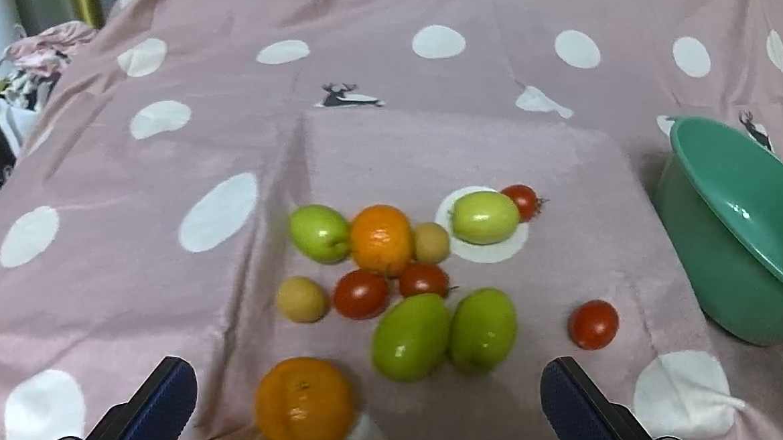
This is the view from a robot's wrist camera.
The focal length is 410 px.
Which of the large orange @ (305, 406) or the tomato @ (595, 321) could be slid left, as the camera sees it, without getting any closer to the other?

the large orange

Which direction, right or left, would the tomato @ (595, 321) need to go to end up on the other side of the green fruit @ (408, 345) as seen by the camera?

left

